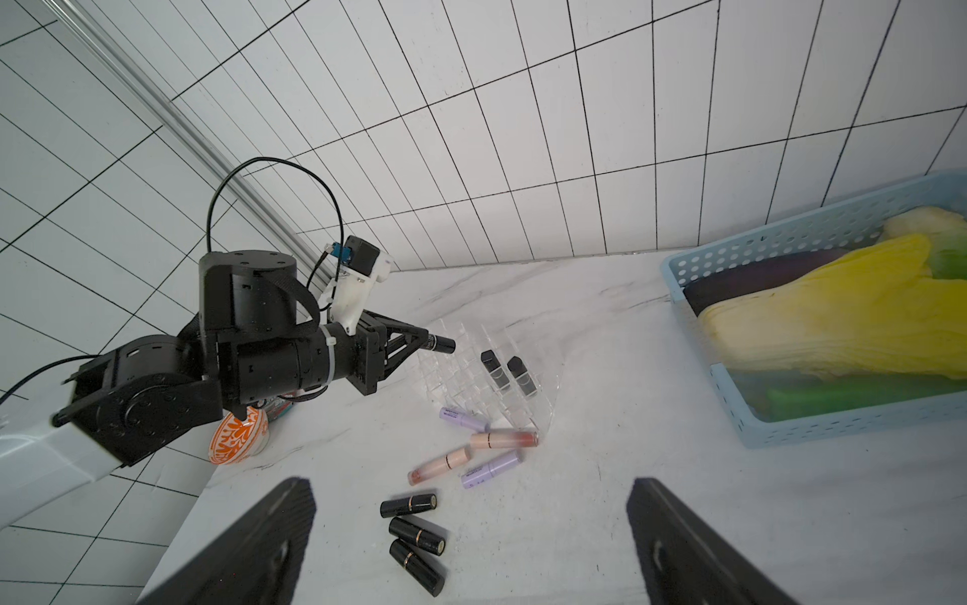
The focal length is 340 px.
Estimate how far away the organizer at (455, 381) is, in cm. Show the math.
Real span ≈ 14.0 cm
Edges: (476, 415), (498, 329)
Apparent span = √((498 - 476)² + (415 - 329)²) = 89 px
Depth = focal length × real span / apparent span = 340 × 14.0 / 89 = 53.5 cm
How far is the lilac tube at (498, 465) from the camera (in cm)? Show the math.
Real span ≈ 8.3 cm
Edges: (462, 483), (519, 455)
Apparent span = √((519 - 462)² + (483 - 455)²) = 64 px
Depth = focal length × real span / apparent span = 340 × 8.3 / 64 = 44.1 cm
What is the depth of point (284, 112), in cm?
58.7
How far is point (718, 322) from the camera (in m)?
0.373
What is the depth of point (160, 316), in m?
0.660
